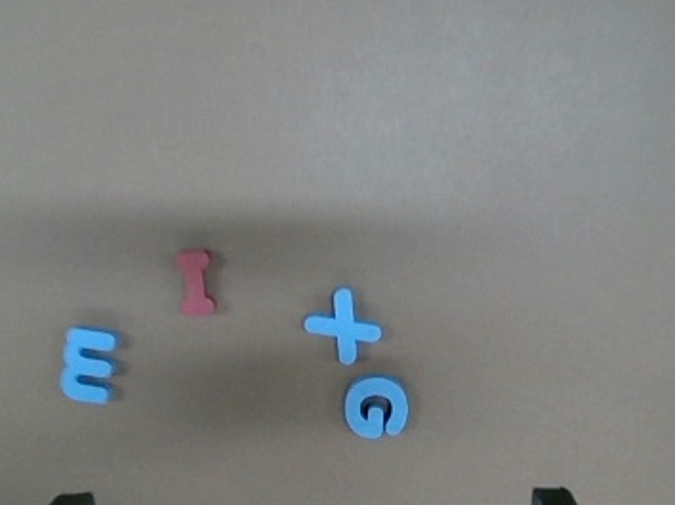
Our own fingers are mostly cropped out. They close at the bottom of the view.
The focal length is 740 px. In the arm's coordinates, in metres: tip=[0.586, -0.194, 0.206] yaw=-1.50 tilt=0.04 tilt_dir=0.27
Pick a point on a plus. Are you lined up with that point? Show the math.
Plus: at (349, 330)
Spot straight below the gripper: (342, 323)
Error right in the picture ≈ 0.003 m
Error up in the picture ≈ -0.004 m
Picture right, in the arm's axes = (cos(yaw), sin(yaw)) = (cos(-1.50), sin(-1.50)) = (0.071, -0.997)
Picture up, in the arm's axes = (-sin(yaw), cos(yaw)) = (0.997, 0.071)
Move = error right * picture right + error up * picture up = 0.003 * (0.071, -0.997) + (-0.004) * (0.997, 0.071) = (-0.004, -0.003) m
Target = tip + move = (0.586, -0.194) + (-0.004, -0.003) = (0.582, -0.197) m
Distance to move = sqrt((-0.004)^2 + (-0.003)^2) = 0.005 m
Lined up (within 0.02 m)? 0.005 < 0.02, so yes
